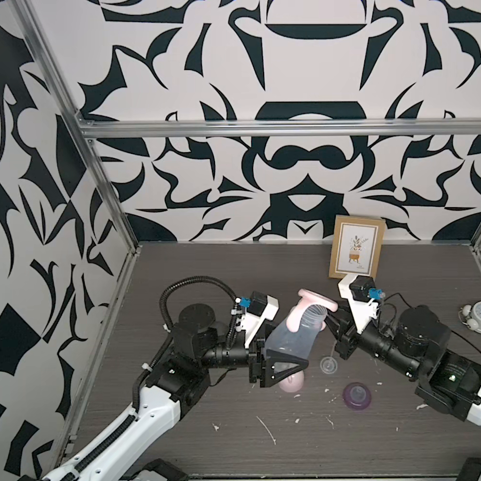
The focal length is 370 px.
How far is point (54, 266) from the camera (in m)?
0.876
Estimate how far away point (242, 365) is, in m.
0.629
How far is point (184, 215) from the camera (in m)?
1.180
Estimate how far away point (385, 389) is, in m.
0.909
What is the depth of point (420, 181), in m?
1.098
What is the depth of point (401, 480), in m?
0.790
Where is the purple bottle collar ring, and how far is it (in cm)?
(356, 394), 87.6 cm
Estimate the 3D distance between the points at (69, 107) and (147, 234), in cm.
44.5
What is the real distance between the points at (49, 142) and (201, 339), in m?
0.683
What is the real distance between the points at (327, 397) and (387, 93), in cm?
76.1
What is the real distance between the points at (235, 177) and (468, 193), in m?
0.714
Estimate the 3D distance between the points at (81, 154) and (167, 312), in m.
0.700
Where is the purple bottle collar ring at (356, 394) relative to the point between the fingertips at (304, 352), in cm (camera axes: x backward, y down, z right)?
-21.7, 14.4, 13.3
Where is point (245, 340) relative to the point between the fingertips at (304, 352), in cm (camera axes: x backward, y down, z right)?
4.3, -2.7, -10.2
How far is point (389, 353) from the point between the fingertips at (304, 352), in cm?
15.8
